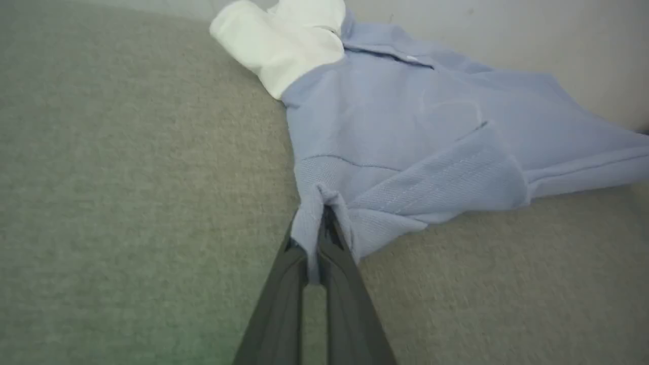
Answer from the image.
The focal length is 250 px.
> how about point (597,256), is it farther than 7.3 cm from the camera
Yes
